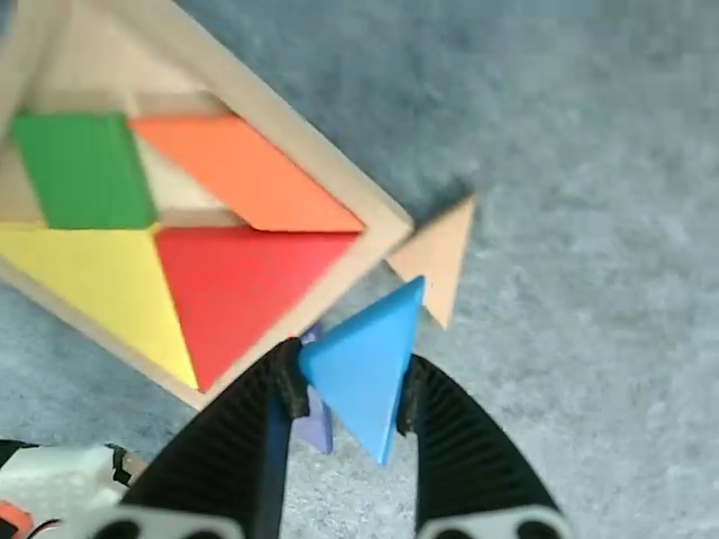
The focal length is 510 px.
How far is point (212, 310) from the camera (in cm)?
17.8
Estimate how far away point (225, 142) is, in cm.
14.9
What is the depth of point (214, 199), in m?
0.162
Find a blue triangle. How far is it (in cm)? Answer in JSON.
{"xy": [355, 367], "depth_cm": 11.3}
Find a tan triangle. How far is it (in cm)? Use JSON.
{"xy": [433, 253], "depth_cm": 15.8}
